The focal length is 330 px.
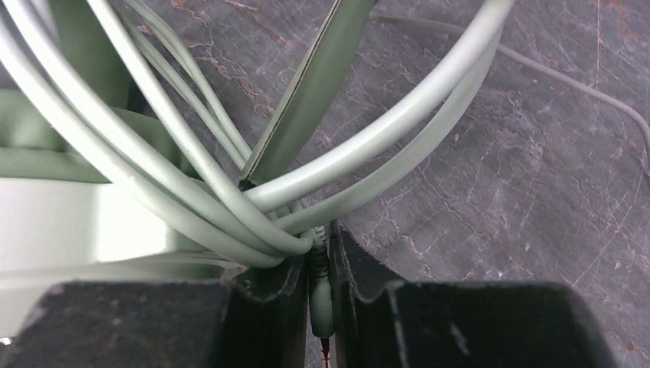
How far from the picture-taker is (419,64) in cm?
20.4

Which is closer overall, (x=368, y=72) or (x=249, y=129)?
(x=249, y=129)

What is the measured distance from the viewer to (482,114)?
0.20 meters

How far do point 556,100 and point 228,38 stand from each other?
21.0 centimetres

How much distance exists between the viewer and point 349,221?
17.3cm

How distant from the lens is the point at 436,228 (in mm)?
180

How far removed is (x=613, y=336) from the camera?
0.591ft

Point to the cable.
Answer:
[384, 130]

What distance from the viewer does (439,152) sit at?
191 millimetres

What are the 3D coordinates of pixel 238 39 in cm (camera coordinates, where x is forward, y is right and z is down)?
(18.9, -4.9, -8.4)

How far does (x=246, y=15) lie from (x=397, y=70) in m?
0.10

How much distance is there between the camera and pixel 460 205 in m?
0.18

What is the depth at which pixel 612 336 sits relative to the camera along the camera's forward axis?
0.590ft

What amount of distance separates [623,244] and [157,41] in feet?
0.95

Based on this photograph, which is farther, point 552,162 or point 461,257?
point 552,162

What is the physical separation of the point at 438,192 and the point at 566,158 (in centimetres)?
9.1

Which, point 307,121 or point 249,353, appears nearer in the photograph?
point 249,353

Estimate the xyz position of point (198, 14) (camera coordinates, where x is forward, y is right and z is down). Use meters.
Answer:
(0.189, -0.072, -0.098)
